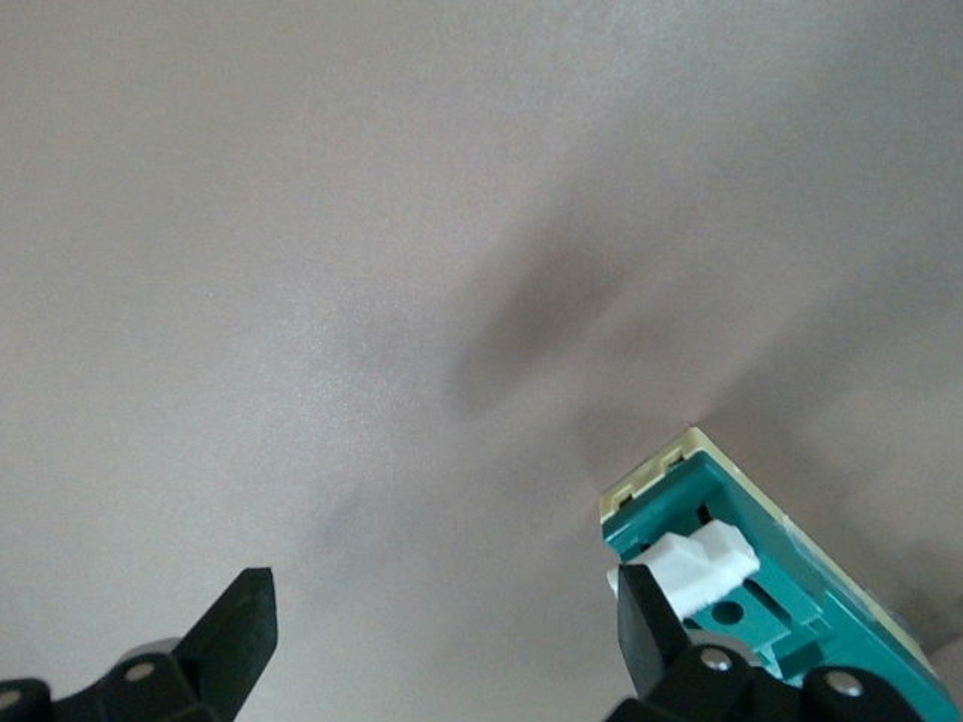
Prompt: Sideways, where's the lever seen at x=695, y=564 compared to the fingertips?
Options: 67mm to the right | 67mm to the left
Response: 67mm to the right

